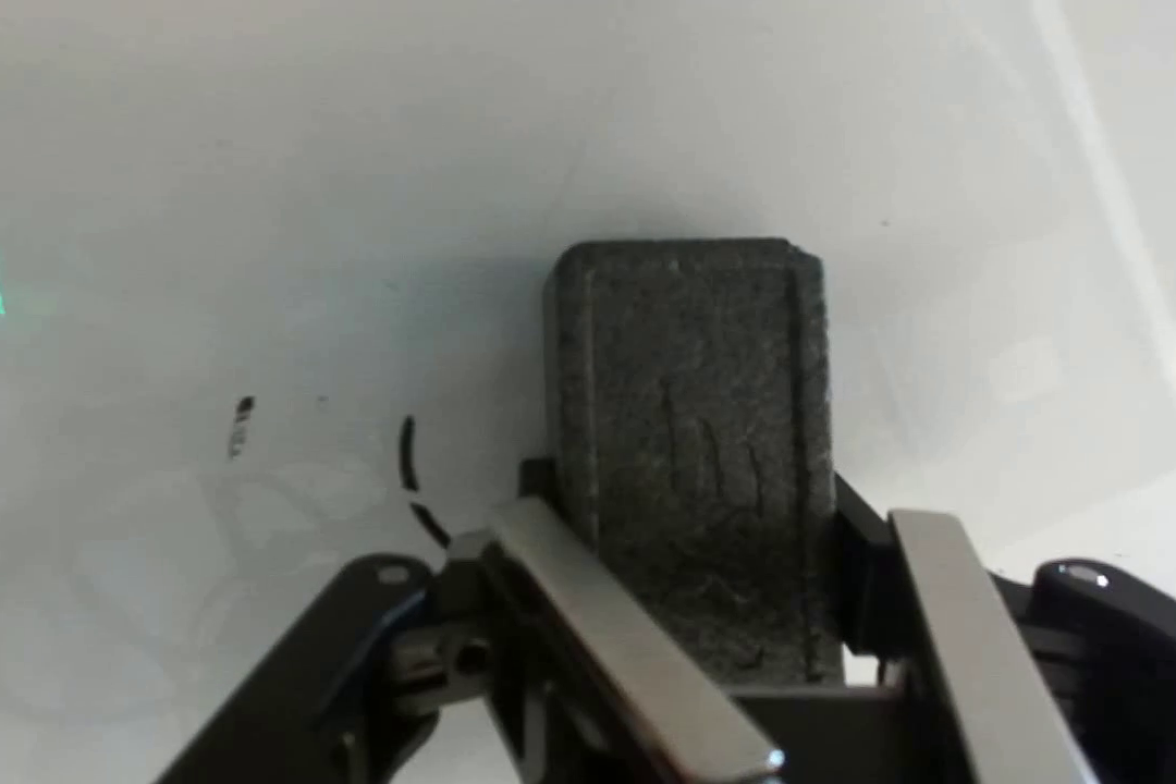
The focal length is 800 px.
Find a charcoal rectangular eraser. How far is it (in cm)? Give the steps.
Pixel: (686, 339)
Edge pixels: (557, 468), (831, 457)
Size in the image = √((831 − 557)² + (468 − 457)²) = 274 px
Real size ≈ 4.8 cm
Distance from the camera = focal length × real size / size in the image = 800 × 4.8 / 274 = 14.0 cm
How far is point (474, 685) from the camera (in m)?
0.116
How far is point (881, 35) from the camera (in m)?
0.169
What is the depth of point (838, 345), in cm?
17.3
